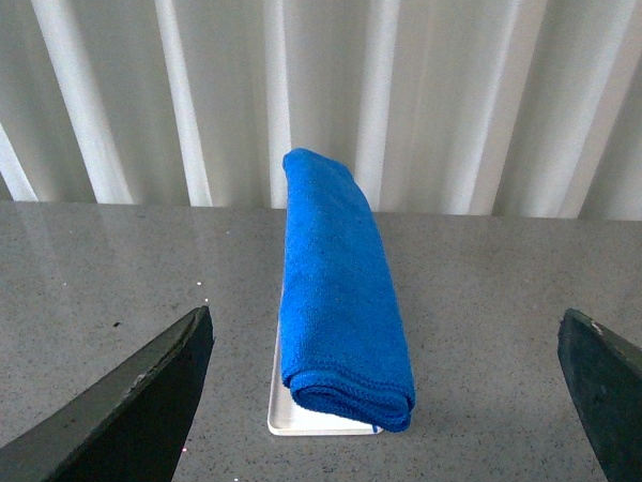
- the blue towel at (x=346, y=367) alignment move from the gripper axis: Left by 0.006 m / down by 0.147 m.
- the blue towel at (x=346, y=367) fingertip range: 0.192 m.
